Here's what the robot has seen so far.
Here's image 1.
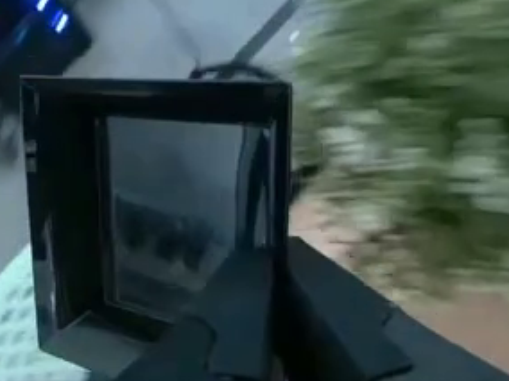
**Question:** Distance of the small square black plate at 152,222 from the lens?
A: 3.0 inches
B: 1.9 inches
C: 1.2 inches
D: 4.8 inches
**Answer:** D

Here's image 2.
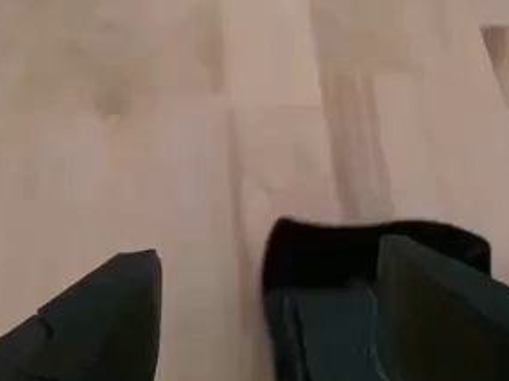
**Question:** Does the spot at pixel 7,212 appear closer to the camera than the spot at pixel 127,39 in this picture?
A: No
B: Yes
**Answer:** B

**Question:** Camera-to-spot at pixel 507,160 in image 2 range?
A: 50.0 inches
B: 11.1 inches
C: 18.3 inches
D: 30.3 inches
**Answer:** B

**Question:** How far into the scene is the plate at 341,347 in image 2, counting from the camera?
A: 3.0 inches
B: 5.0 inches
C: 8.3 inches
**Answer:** C

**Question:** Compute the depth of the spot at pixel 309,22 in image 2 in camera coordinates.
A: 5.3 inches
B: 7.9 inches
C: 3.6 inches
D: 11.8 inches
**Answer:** D

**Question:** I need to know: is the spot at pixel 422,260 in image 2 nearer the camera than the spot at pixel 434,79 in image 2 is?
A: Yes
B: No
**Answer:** A

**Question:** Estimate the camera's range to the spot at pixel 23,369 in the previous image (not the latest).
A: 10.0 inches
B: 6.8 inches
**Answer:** A

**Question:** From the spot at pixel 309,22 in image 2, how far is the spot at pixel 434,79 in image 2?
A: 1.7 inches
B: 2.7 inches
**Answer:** B

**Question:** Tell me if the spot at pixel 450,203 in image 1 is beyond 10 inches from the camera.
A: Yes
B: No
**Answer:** B

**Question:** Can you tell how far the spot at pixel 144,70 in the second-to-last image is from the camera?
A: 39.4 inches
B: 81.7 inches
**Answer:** B

